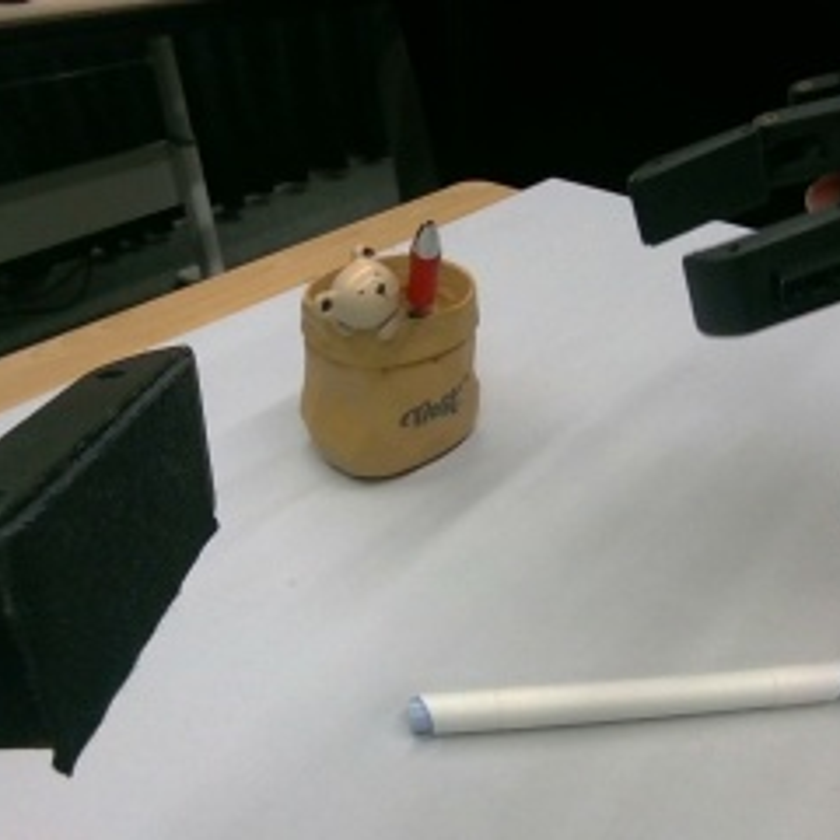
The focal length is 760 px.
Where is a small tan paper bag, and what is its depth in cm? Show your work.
Position in the image: (390, 404)
Endpoints: (306, 369), (474, 369)
Apparent size = 474 - 306 = 168 px
True size ~ 7.4 cm
Distance = focal length * true size / apparent size = 760 * 7.4 / 168 = 33.5 cm
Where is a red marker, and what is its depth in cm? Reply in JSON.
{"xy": [425, 253], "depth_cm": 27.1}
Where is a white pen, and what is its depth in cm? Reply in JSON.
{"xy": [523, 708], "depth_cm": 24.3}
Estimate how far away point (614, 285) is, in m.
0.51
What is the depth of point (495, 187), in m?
0.72
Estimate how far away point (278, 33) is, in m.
2.32
